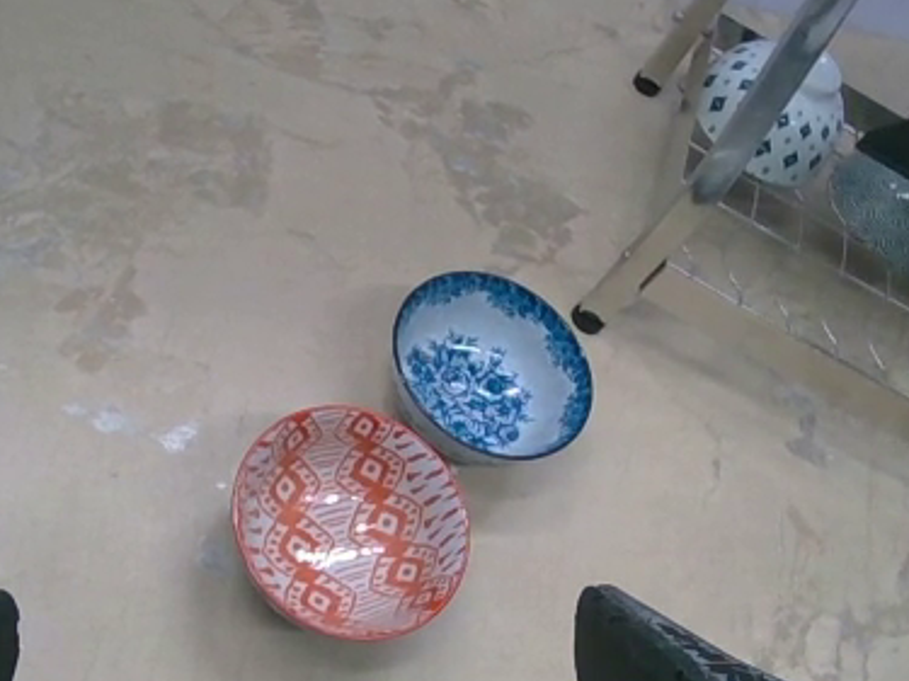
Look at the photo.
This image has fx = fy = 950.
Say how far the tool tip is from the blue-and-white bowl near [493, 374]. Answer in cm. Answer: The gap is 43.3 centimeters.
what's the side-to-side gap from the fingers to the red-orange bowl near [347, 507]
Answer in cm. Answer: Just about 1.0 centimeters right.
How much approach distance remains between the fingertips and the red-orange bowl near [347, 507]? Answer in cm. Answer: It's 23.0 centimeters.
